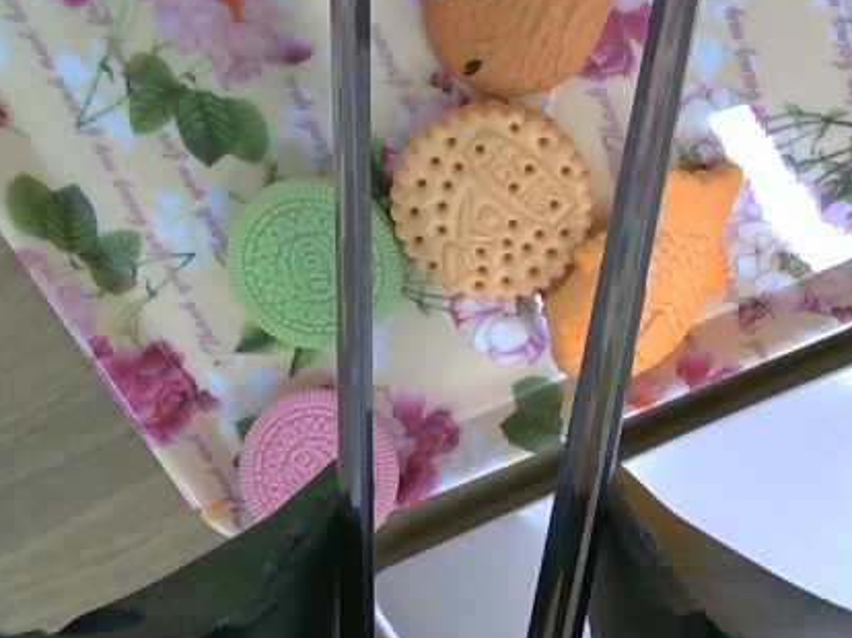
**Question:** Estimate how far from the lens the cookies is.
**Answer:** 18.9 cm

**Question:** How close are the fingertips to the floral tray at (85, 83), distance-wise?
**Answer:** 13.5 cm

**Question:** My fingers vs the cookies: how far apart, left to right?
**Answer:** right: 0.4 cm

